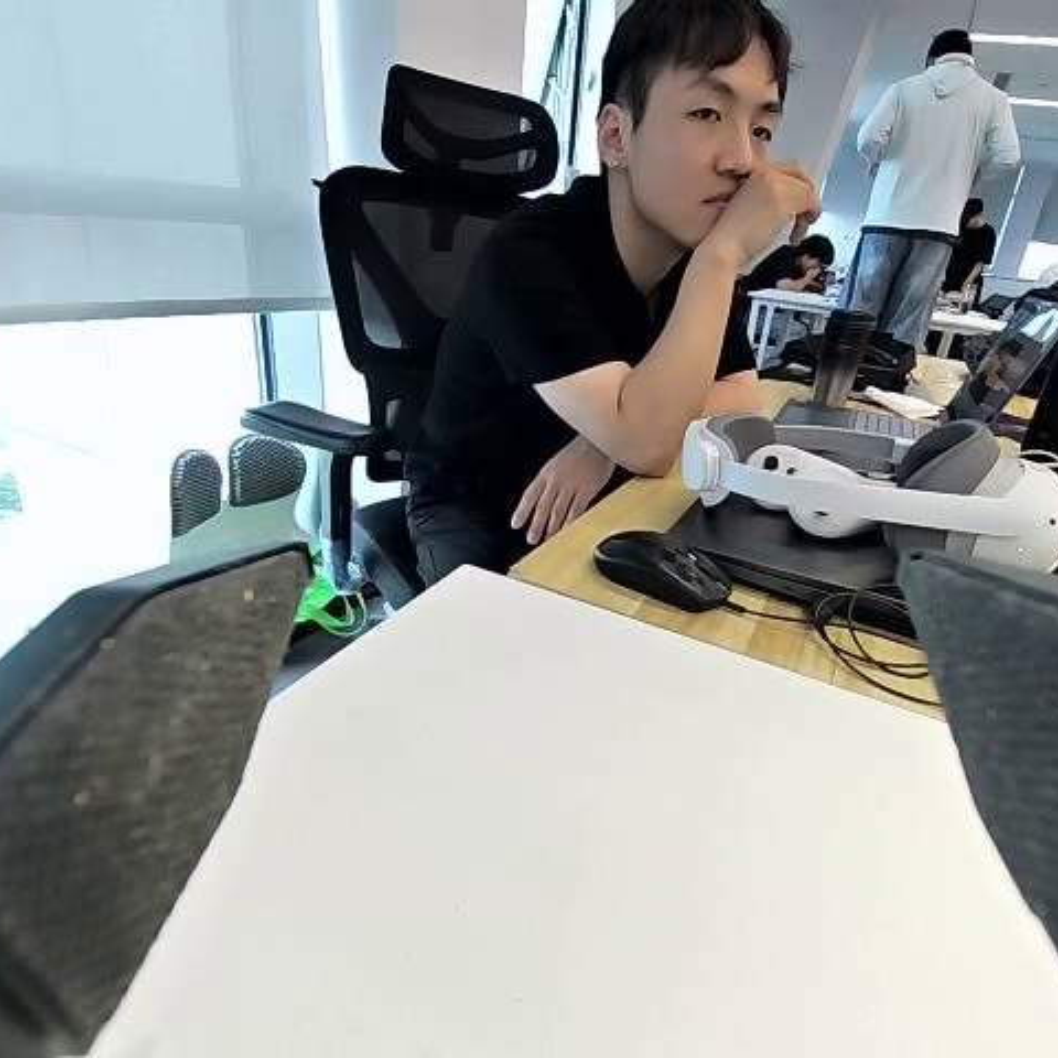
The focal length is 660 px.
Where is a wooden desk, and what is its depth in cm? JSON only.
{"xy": [754, 629], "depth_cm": 46.3}
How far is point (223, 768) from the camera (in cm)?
7.6
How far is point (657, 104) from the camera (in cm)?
66.7
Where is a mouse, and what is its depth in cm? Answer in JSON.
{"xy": [662, 567], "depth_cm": 48.1}
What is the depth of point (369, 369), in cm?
108.5
